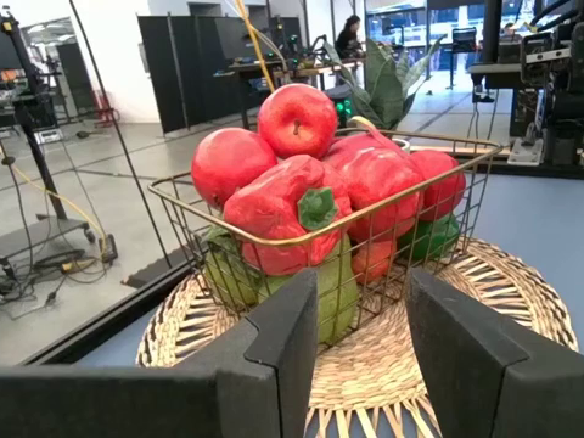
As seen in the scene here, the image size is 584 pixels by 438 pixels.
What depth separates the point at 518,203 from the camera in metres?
0.535

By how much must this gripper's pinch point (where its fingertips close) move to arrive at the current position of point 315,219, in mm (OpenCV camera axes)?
(-4, -20, 146)

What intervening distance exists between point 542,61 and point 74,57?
5931mm

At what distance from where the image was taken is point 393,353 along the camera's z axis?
302mm

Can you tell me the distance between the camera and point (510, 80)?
3.391ft

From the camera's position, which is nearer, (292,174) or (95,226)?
(292,174)

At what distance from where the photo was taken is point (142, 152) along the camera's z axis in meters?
5.012

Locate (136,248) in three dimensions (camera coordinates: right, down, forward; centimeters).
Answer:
(-96.7, 18.9, 255.8)

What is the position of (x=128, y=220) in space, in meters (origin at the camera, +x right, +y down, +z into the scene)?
(-1.205, 0.016, 3.026)

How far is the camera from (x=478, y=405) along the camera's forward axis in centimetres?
6.3

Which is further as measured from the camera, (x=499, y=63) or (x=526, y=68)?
(x=499, y=63)

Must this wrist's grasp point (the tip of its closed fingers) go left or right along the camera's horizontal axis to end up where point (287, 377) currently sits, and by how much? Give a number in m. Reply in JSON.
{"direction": "left", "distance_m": 0.020}

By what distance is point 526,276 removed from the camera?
14.37 inches

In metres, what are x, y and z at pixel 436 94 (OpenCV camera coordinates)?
(1.951, -1.683, 5.180)

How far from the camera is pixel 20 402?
0.122 feet

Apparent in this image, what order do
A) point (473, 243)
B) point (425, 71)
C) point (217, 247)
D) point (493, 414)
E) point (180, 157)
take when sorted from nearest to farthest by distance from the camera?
point (493, 414), point (217, 247), point (473, 243), point (425, 71), point (180, 157)

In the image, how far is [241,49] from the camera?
16.672ft

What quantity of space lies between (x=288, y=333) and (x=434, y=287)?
0.038 m

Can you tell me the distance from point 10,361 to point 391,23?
4.900m

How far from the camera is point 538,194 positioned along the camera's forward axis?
0.557m

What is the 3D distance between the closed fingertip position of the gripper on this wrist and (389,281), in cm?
29.6

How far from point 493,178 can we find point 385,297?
15.54 inches

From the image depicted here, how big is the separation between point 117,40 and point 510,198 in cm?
584.8

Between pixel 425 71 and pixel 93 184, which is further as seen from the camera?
pixel 93 184

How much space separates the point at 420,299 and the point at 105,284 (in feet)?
7.782

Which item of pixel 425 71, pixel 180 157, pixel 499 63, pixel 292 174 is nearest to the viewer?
pixel 292 174

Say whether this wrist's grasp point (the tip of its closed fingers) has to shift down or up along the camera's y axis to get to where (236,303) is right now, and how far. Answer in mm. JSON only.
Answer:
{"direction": "down", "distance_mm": 59}
